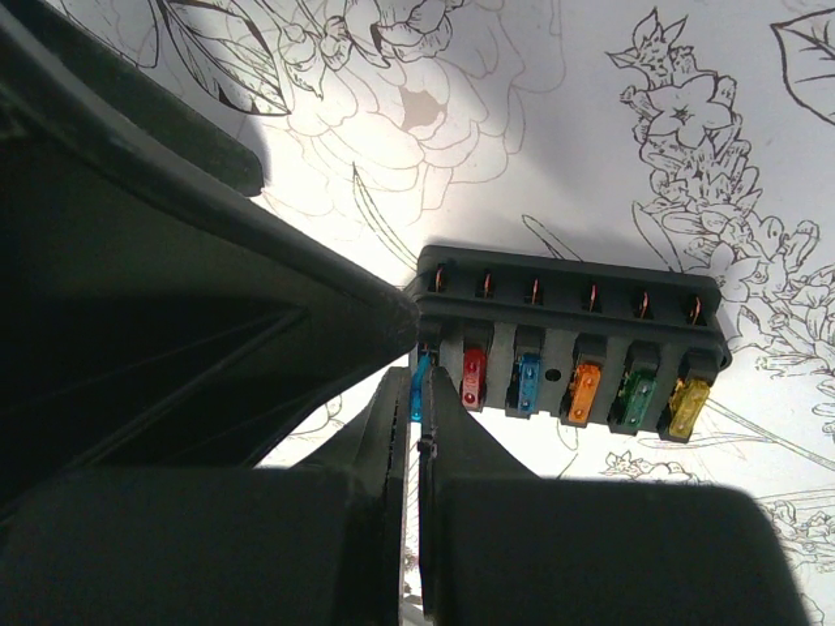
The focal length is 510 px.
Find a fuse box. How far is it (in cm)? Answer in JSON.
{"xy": [613, 346], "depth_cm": 14.9}
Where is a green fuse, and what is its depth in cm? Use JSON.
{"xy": [639, 385], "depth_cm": 14.6}
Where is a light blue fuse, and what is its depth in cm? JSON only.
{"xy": [415, 401], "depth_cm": 11.6}
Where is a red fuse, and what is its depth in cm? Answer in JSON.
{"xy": [474, 357], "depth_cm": 15.0}
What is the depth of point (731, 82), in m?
0.131
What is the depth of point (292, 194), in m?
0.173
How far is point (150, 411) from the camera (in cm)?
7.4
